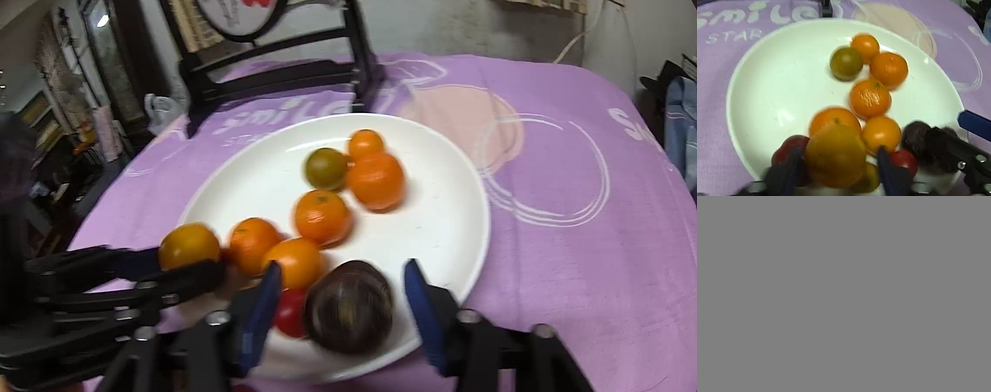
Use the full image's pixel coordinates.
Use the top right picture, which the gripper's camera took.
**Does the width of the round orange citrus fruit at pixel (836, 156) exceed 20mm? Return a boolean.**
True

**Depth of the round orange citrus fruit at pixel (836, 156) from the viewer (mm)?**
~95mm.

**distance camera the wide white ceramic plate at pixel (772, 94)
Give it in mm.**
~203mm.

